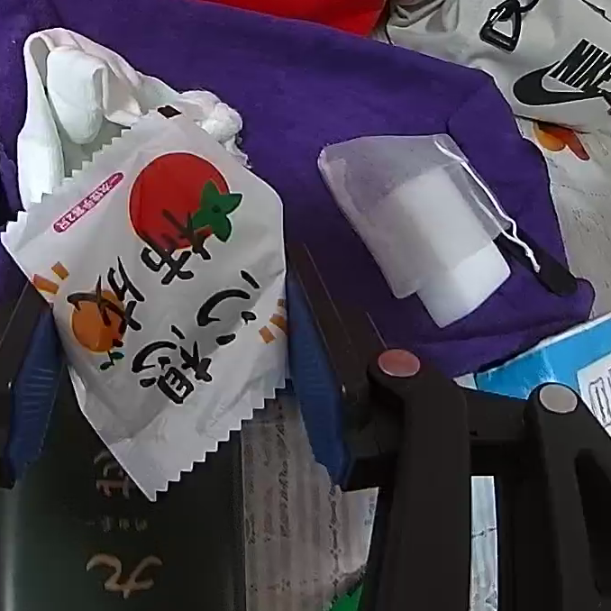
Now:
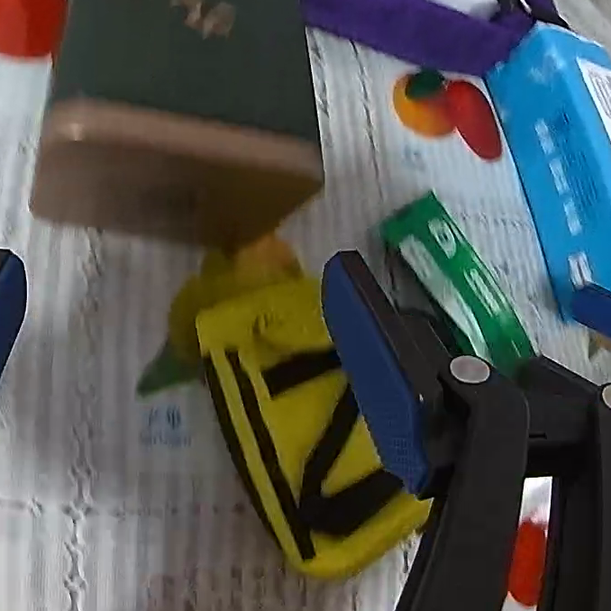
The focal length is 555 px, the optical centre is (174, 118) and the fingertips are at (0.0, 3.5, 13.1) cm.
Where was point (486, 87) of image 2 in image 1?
[473, 384]
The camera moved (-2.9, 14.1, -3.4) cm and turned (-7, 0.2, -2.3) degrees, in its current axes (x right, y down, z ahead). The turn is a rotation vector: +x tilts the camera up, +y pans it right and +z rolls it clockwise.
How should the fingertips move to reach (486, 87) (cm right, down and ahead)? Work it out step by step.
Match in image 1: (473, 384)
Lens distortion: too large to triangulate
Depth by eye ≈ 30.0 cm
Right of the camera ≈ 19.1 cm
Down from the camera ≈ -1.8 cm
From the fingertips = (right, down, depth) - fingertips = (19.1, -1.8, 30.0) - (0.0, 3.5, 13.1) = (19.1, -5.3, 16.9) cm
Between the fingers? no
